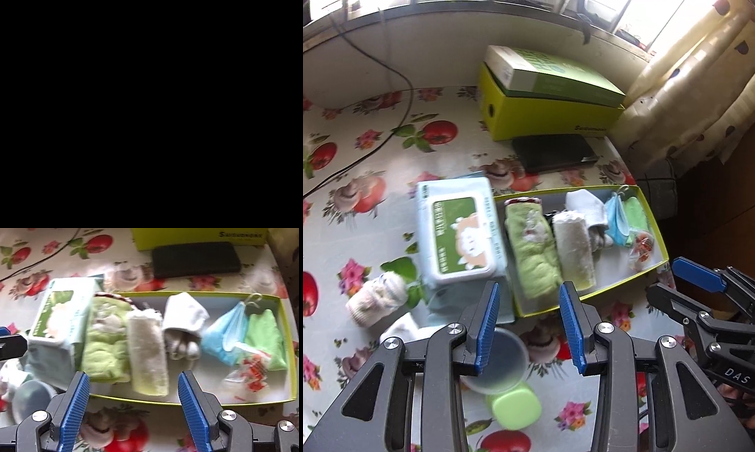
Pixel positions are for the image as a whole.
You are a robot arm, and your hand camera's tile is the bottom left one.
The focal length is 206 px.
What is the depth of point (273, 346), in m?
0.224
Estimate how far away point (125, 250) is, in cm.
40.9
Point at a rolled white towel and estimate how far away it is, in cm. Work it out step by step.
Location: (149, 356)
Edge pixels: (143, 310), (151, 396)
Size in the image = sqrt((151 - 143)^2 + (396 - 310)^2) = 86 px
Actual size ≈ 10.4 cm
Distance from the camera = focal length * actual size / size in the image = 206 * 10.4 / 86 = 24.9 cm
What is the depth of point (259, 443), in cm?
6.1
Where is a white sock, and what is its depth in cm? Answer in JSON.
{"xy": [183, 313], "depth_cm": 24.4}
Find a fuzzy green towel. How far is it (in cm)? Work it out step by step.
Location: (104, 349)
Edge pixels: (104, 382), (113, 296)
Size in the image = sqrt((113 - 104)^2 + (382 - 296)^2) = 86 px
Actual size ≈ 10.9 cm
Distance from the camera = focal length * actual size / size in the image = 206 * 10.9 / 86 = 26.1 cm
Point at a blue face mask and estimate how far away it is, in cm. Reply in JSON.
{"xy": [224, 336], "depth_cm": 24.2}
